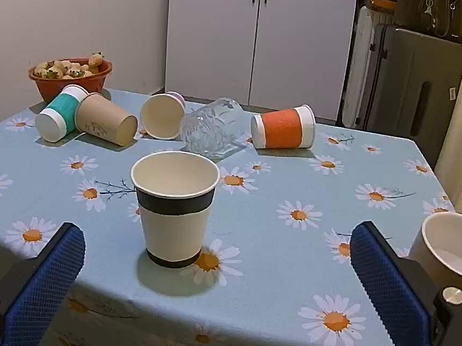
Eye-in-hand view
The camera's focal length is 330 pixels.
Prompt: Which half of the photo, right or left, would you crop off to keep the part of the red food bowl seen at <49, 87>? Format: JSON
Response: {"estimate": "right"}

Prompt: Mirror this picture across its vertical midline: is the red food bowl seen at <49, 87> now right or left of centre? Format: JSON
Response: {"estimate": "right"}

